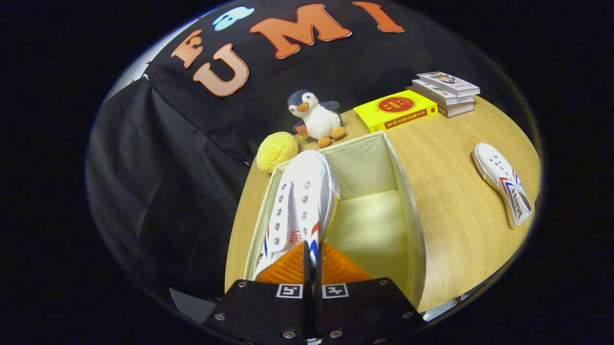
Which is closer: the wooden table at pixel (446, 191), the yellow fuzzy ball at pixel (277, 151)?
The wooden table

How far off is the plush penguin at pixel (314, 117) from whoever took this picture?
Approximately 18.4 inches

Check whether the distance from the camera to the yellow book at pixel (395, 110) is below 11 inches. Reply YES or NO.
NO

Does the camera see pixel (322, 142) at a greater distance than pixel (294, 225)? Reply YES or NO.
YES

